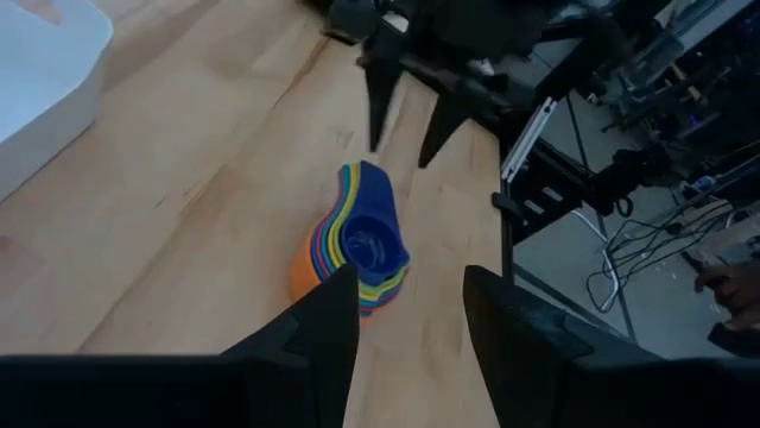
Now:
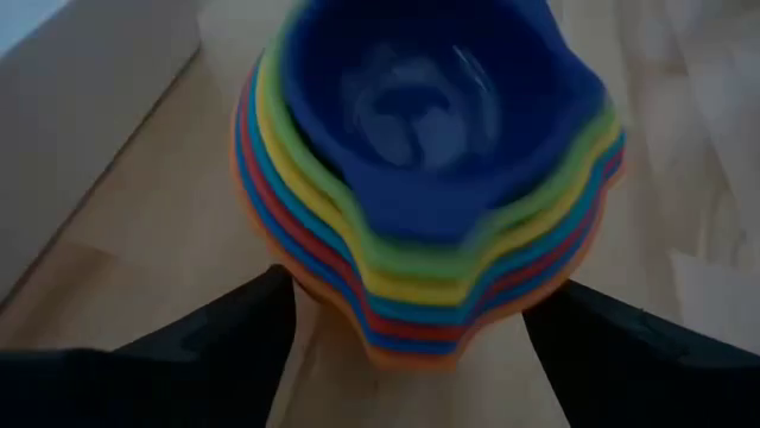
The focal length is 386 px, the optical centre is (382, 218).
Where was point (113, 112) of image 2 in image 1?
[35, 153]
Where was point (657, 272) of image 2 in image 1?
hidden
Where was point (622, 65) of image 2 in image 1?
hidden
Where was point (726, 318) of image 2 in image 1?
hidden
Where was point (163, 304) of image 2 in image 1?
[45, 258]
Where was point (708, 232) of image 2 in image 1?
hidden
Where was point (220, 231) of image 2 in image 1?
[86, 228]
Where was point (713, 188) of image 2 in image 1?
hidden
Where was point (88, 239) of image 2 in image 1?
[4, 218]
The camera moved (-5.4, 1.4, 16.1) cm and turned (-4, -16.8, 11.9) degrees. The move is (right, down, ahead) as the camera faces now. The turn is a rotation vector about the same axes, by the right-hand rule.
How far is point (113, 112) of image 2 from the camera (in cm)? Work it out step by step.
Match in image 1: (35, 153)
Lens distortion: small
With the camera's turn undone = (35, 153) rotated by (4, 16.8, -11.9) degrees = (192, 190)
Disparity in x = 192 - 113 = 79 px
Pixels from centre = 192 - 382 = -190 px
Depth = (focal length · move right - pixels from centre · move ahead) / disparity = (386 · (-5.4) - (-190) · 16.1) / 79 = (-2084.4 - (-3059)) / 79 = 974.6 / 79 = 12.3 cm
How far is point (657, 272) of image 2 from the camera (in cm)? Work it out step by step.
Match in image 1: hidden, so can't triangulate
Depth ≈ 16.0 cm
